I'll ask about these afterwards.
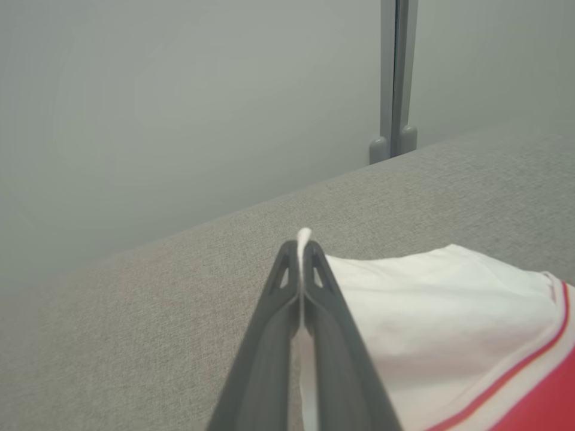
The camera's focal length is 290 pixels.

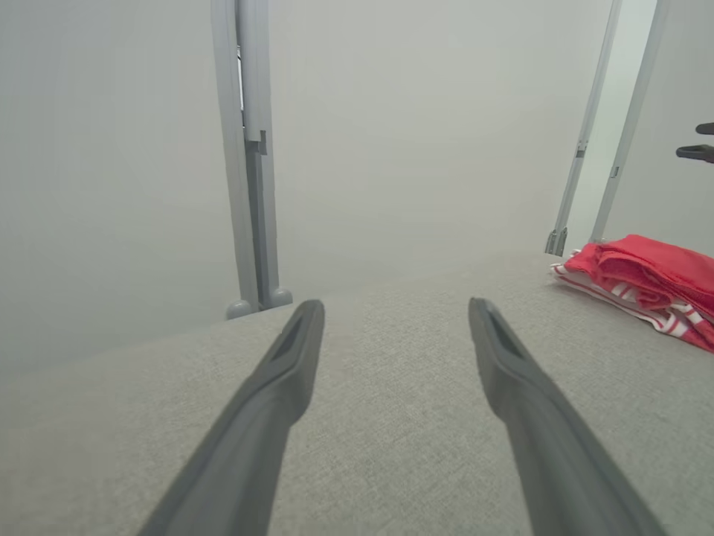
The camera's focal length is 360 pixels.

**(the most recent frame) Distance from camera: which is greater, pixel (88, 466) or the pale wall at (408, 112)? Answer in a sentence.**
Between pixel (88, 466) and the pale wall at (408, 112), the greater distance from the camera belongs to the pale wall at (408, 112).

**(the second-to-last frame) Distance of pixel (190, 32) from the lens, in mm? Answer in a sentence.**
Looking through the camera, pixel (190, 32) is about 409 mm away.

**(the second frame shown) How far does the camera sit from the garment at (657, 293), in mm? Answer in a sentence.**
The camera is separated from the garment at (657, 293) by 313 mm.

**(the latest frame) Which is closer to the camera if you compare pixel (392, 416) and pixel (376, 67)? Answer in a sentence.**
Of pixel (392, 416) and pixel (376, 67), the shallower in depth is pixel (392, 416).

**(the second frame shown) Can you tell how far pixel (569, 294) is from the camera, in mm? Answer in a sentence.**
Pixel (569, 294) has a depth from the camera of 395 mm.

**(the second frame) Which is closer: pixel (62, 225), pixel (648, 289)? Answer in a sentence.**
Comparing pixel (62, 225) and pixel (648, 289), the smaller distance from the camera belongs to pixel (648, 289).

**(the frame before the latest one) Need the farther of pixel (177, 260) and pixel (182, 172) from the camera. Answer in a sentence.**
Between pixel (177, 260) and pixel (182, 172), the greater distance from the camera belongs to pixel (182, 172).

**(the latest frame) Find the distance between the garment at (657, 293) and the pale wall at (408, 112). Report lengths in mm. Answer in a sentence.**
Measured point to point, the garment at (657, 293) and the pale wall at (408, 112) are 527 mm apart.

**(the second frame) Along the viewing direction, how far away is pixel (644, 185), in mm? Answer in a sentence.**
The depth at pixel (644, 185) is 902 mm.

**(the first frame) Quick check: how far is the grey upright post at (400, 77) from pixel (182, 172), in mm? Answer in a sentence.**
A straight line from the grey upright post at (400, 77) to pixel (182, 172) would be 432 mm long.

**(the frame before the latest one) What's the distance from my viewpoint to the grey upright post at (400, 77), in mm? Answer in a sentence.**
The camera is separated from the grey upright post at (400, 77) by 541 mm.

